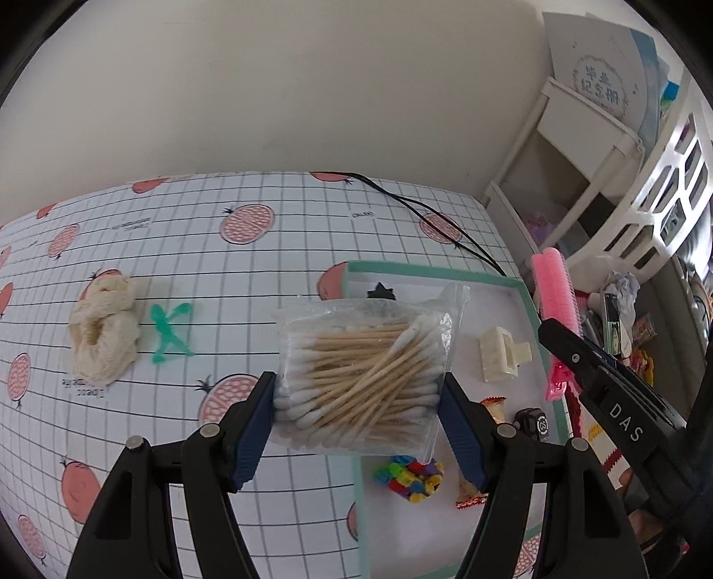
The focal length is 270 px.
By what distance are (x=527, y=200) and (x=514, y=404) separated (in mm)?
507

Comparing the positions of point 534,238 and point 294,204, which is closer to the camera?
point 294,204

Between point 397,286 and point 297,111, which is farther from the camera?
point 297,111

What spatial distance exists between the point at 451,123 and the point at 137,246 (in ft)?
1.676

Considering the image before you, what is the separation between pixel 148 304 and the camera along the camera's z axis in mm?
216

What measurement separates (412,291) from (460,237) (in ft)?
0.467

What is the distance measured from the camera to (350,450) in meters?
0.103

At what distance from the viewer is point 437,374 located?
0.107 m

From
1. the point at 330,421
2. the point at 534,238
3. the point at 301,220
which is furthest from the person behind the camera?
the point at 534,238

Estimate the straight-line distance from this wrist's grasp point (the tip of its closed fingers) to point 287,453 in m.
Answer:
0.108

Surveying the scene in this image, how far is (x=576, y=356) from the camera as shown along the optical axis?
0.113 metres

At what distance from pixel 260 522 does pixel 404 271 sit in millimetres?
263

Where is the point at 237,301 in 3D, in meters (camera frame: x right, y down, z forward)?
(-0.111, -0.004, 0.241)

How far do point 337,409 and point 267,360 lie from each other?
137 mm

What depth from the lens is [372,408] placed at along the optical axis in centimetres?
10.3

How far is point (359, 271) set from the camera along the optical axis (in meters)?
0.264

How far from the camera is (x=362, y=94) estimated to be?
1.085 feet

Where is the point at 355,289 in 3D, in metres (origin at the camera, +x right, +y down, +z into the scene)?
(0.001, -0.016, 0.266)

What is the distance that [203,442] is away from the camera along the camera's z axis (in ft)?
0.219

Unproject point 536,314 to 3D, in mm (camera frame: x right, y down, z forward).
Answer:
(217, 10, 276)

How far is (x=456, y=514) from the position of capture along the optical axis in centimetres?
17.5

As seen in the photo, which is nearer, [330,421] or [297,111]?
[330,421]

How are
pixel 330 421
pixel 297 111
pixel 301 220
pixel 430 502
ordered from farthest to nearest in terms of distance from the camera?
pixel 297 111, pixel 301 220, pixel 430 502, pixel 330 421

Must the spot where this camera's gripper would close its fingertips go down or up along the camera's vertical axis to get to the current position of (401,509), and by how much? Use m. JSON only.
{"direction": "down", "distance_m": 0.129}

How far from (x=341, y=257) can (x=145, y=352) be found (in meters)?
0.224

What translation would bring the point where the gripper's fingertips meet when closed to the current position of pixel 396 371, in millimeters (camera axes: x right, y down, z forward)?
(16, -9, -26)

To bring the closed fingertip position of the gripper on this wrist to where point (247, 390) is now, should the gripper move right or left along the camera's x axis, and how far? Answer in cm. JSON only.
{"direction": "left", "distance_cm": 8.7}
